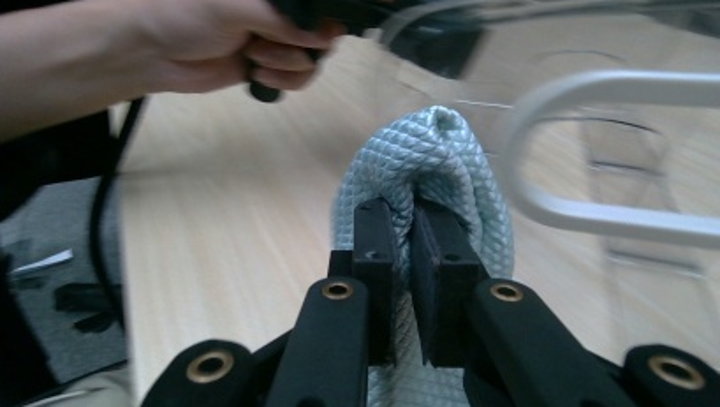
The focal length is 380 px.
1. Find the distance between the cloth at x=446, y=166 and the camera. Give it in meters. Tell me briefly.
The distance from the camera to the cloth at x=446, y=166 is 0.092 meters.
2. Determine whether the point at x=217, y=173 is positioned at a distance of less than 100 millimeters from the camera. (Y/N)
N
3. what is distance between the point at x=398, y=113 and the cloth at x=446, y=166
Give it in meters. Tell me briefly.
distance from the point at x=398, y=113 to the cloth at x=446, y=166 is roughly 0.249 meters
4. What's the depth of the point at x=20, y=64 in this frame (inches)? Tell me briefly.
The camera sees the point at x=20, y=64 at a depth of 7.9 inches.
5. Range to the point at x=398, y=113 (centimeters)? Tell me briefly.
In camera coordinates, the point at x=398, y=113 has a depth of 33.0 centimeters.
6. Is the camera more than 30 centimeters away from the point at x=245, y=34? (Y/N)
N
